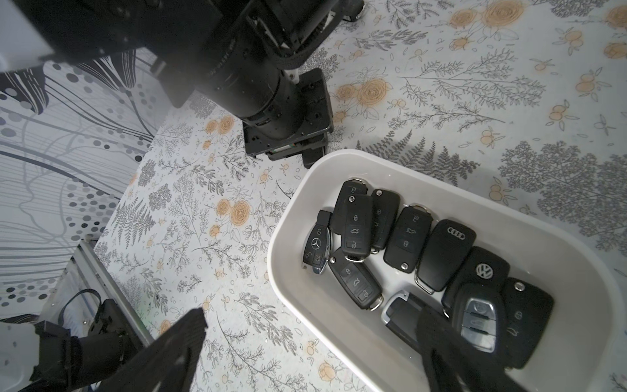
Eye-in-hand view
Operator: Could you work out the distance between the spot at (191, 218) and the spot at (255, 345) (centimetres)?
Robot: 23.5 centimeters
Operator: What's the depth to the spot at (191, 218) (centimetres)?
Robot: 40.2 centimeters
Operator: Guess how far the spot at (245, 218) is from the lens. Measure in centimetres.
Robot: 35.1 centimeters
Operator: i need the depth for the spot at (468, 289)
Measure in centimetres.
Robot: 19.5 centimeters
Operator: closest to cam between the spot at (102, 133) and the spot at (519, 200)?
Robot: The spot at (519, 200)
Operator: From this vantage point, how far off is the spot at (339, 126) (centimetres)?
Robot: 32.7 centimeters
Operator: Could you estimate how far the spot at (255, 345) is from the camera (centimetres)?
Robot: 28.6 centimeters
